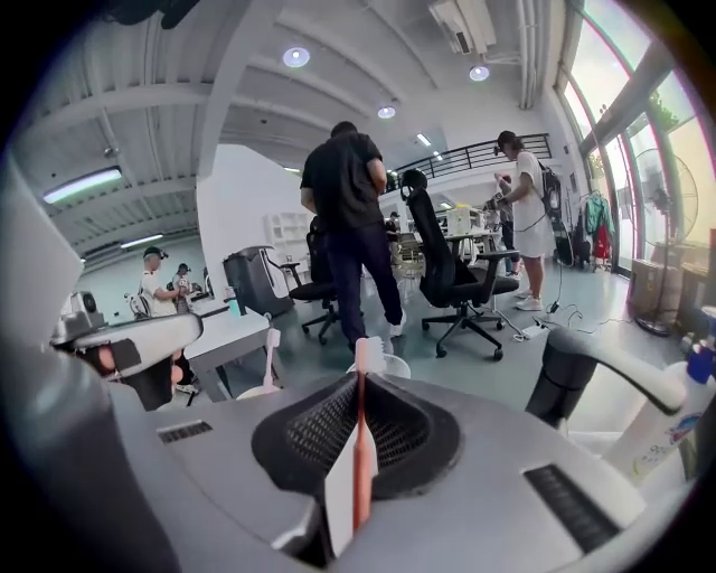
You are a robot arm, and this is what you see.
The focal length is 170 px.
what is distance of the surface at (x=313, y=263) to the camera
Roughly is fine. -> 183 centimeters
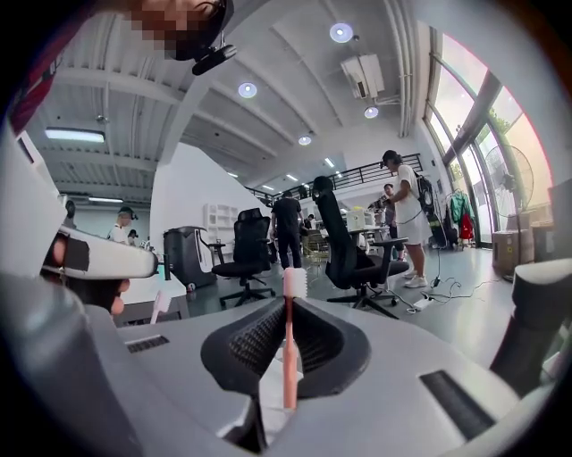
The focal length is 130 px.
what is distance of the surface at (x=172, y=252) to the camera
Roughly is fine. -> 187 centimeters
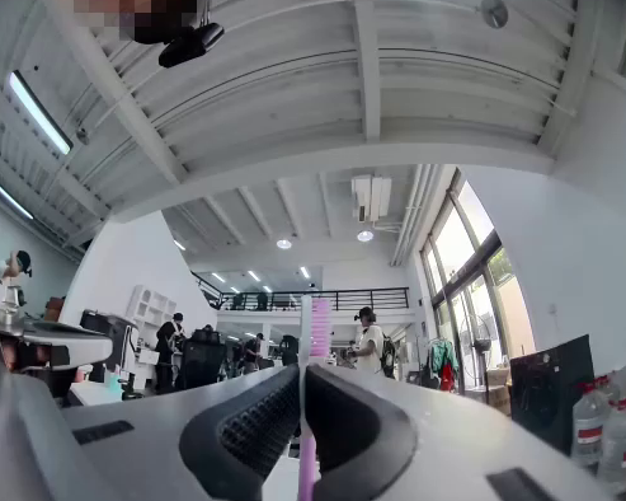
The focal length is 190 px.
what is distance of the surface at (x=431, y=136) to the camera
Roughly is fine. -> 139 centimeters
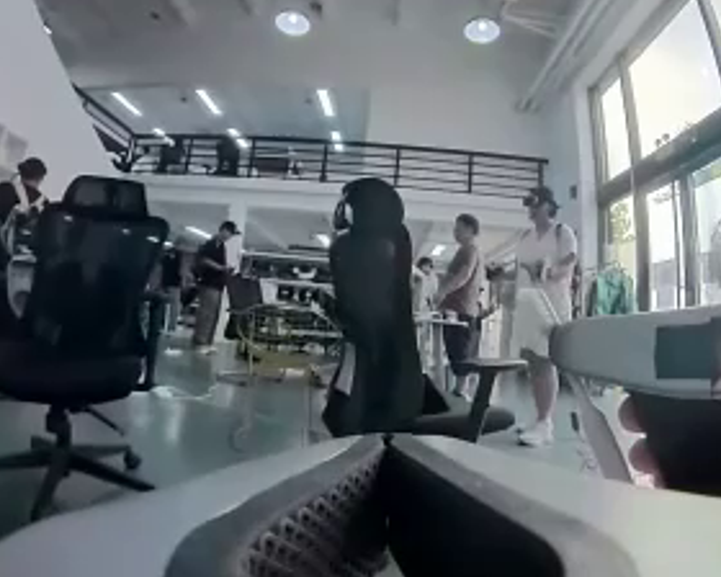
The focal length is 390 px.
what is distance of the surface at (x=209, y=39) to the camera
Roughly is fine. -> 675 centimeters
